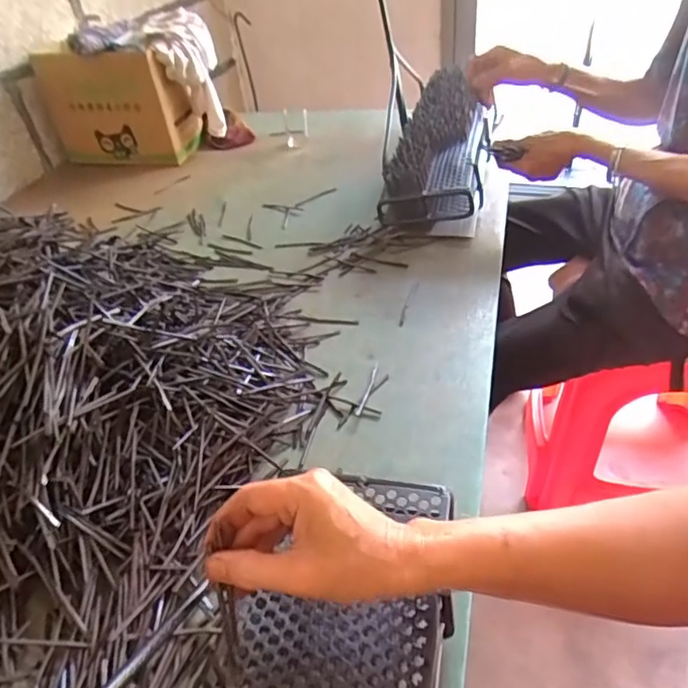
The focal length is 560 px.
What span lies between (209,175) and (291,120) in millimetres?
289

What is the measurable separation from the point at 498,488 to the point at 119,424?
93.3 centimetres

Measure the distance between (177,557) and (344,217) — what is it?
2.240 feet

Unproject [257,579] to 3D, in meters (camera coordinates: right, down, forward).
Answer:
(-0.049, 0.134, 0.320)

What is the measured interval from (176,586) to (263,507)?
0.666ft

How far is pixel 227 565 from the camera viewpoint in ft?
1.073

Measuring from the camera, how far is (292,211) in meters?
1.069

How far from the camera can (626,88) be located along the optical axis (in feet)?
3.357

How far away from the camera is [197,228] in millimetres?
1060

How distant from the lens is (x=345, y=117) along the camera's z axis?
4.497 feet

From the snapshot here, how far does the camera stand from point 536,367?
838mm

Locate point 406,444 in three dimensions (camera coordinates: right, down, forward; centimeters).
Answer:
(6.5, 10.5, 59.0)

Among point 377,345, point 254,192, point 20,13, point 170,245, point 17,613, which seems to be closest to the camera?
point 17,613

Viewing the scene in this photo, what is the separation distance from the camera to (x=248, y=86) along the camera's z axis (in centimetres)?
227.0

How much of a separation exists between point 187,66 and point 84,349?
3.033 feet

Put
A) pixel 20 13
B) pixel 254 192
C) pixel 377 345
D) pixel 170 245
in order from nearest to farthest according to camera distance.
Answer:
pixel 377 345 → pixel 170 245 → pixel 254 192 → pixel 20 13

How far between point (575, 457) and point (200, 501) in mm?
767

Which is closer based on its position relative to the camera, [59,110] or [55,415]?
[55,415]

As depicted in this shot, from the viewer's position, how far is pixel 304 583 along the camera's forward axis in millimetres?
313

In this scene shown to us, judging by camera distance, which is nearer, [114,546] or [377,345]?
[114,546]

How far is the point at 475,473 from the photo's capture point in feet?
1.781

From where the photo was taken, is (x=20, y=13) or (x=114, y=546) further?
(x=20, y=13)

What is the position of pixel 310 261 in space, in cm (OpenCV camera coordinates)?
(-5.5, -13.4, 91.0)
